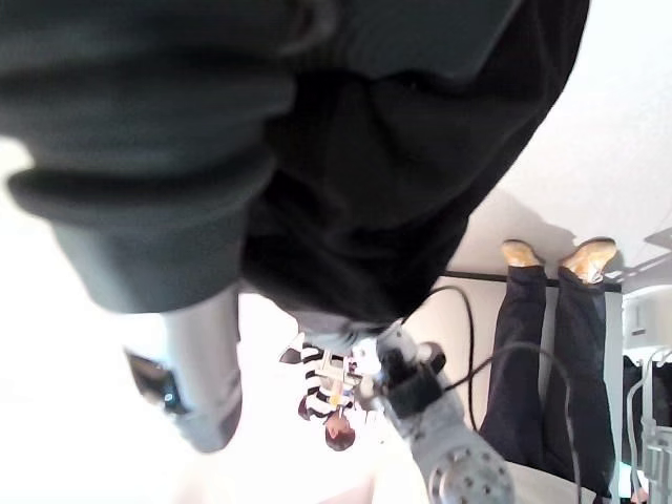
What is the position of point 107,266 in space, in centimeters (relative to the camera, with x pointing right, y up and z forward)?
(-5.6, 0.0, 8.7)

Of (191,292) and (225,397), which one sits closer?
(191,292)

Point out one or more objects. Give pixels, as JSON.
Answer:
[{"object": "cloth", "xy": [398, 158]}]

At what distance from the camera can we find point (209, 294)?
10.4cm

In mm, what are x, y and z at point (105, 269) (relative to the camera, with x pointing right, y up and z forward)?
(-57, 0, 88)

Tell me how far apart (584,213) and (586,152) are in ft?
0.853

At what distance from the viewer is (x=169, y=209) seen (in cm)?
7.5

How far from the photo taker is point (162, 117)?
0.209 ft

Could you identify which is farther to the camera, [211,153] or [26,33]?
[211,153]

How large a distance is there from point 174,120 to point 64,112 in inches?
0.73

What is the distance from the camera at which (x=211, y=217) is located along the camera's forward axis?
84 mm

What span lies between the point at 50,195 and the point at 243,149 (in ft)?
0.139

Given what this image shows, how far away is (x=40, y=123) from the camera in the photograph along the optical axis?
6.2cm

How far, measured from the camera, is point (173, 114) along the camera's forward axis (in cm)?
6.4

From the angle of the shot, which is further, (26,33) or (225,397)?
(225,397)

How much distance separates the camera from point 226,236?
9.2 cm

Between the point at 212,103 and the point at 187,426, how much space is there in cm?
15.3

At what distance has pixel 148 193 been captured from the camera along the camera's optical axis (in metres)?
0.073
